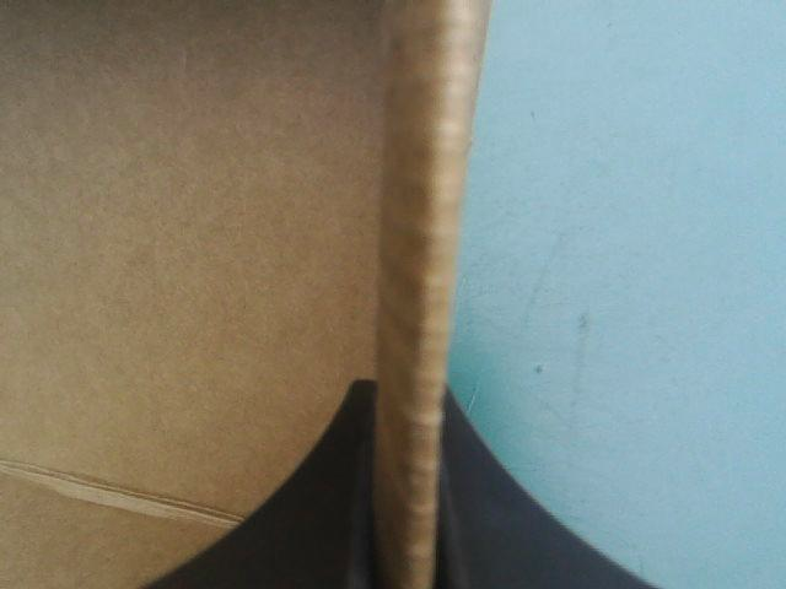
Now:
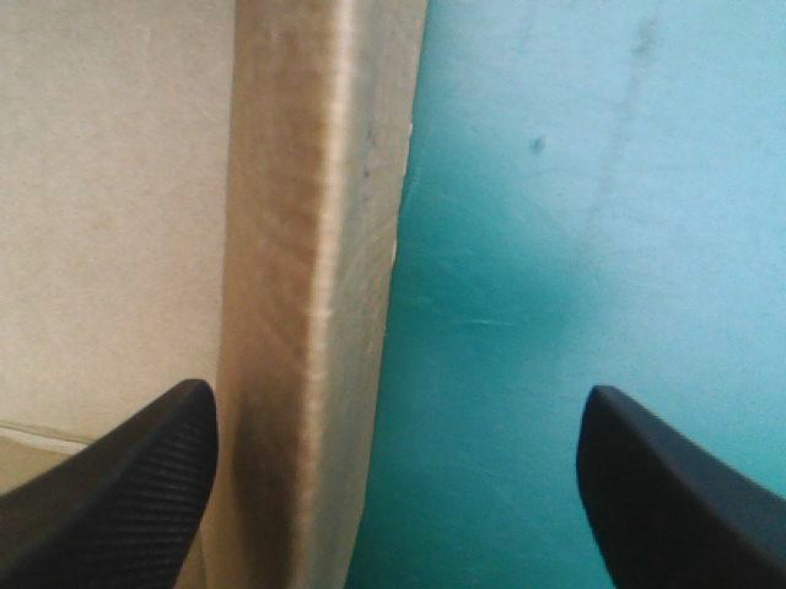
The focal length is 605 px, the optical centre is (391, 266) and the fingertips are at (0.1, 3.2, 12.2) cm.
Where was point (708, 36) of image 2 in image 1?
[613, 320]
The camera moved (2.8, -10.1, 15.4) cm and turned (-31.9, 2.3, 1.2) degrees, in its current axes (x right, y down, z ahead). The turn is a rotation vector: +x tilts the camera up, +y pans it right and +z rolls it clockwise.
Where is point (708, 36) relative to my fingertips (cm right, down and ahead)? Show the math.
In image 1: (613, 320)
Lens distortion: small
Without the rotation = (613, 320) rotated by (31.9, -2.3, -1.2) degrees = (607, -43)
Shift in x = 607 − 708 = -101 px
Pixels from centre = 607 − 391 = 216 px
Depth = (focal length × move right − pixels from centre × move ahead) ÷ shift = (605 × 2.8 − 216 × 15.4) ÷ (-101) = (1694 − 3326.4) ÷ (-101) = -1632.4 ÷ (-101) = 16.2 cm
Right of the camera = (x − centre x) × depth ÷ focal length = (708 − 391) × 16.2 ÷ 605 = 8.5 cm
Down from the camera = (y − centre y) × depth ÷ focal length = (36 − 266) × 16.2 ÷ 605 = -6.2 cm
From the fingertips = (right, down, depth) − fingertips = (8.5, -6.2, 16.2) − (0.1, 3.2, 12.2) = (8.4, -9.4, 4.0) cm
Between the fingers? no
